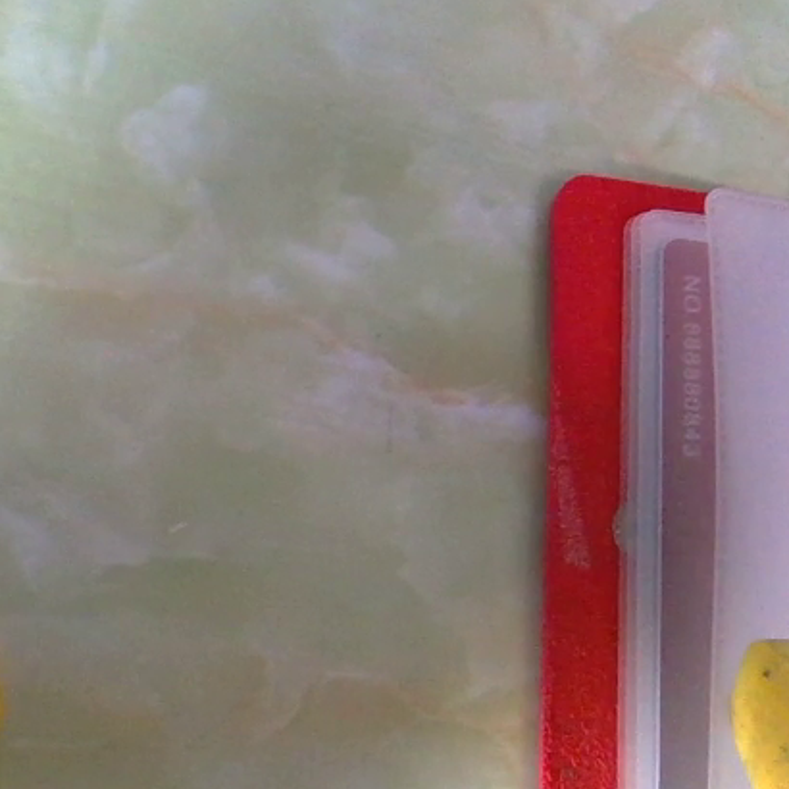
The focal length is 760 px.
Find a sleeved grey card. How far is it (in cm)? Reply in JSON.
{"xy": [684, 570], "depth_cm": 11.4}
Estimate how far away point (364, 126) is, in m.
0.115
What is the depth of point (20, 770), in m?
0.095
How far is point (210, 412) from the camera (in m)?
0.105
